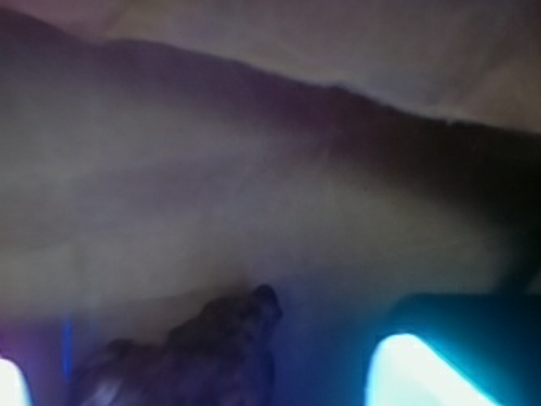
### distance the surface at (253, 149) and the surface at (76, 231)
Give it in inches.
About 1.4 inches

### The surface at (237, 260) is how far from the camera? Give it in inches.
About 3.7 inches

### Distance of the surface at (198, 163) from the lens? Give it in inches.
About 3.7 inches

